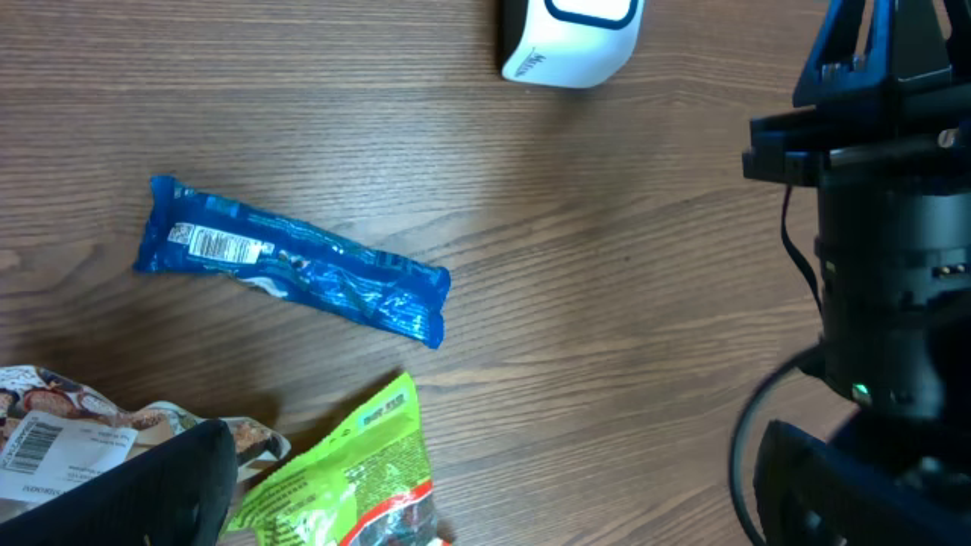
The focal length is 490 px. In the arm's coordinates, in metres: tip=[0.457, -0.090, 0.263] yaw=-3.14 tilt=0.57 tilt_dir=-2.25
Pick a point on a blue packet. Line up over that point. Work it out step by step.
Blue packet: pixel (214, 235)
Spot straight below the gripper: (343, 314)
Offset right in the image ≈ -0.075 m
Offset up in the image ≈ 0.049 m
Image right, in the arm's axes = (cos(yaw), sin(yaw)) = (cos(-3.14), sin(-3.14)) = (-1.000, -0.002)
Image up, in the arm's axes = (-sin(yaw), cos(yaw)) = (0.002, -1.000)
Move = offset right × image right + offset up × image up = -0.075 × (-1.000, -0.002) + 0.049 × (0.002, -1.000) = (0.075, -0.049) m
Goal = tip + move = (0.457, -0.090) + (0.075, -0.049) = (0.532, -0.139) m
Length of the move = √(0.075² + (-0.049)²) = 0.090 m
Already lined up (within 0.02 m)? 0.090 ≥ 0.02, so no
